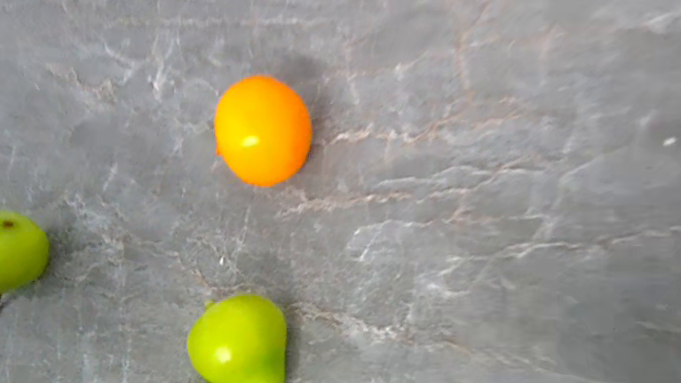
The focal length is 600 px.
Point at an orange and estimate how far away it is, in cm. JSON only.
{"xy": [264, 129], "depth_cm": 18.9}
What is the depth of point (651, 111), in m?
0.17
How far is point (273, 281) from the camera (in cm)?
21.1
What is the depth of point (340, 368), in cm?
19.6
